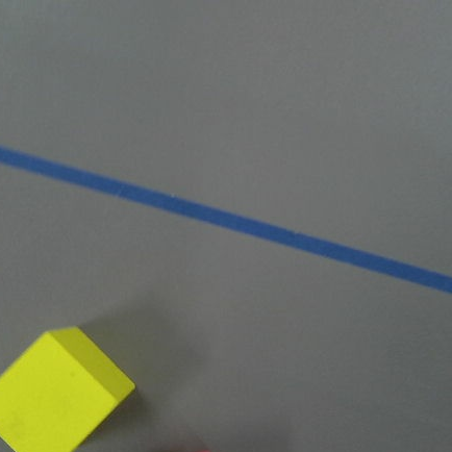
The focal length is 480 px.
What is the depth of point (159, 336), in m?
0.285
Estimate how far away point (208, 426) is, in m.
0.280
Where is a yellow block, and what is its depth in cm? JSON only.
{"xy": [64, 385], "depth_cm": 23.0}
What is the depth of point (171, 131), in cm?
29.8
